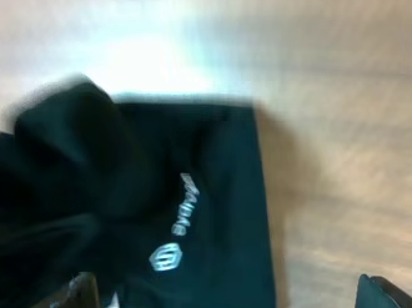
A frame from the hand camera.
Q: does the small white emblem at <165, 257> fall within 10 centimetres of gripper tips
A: Nope.
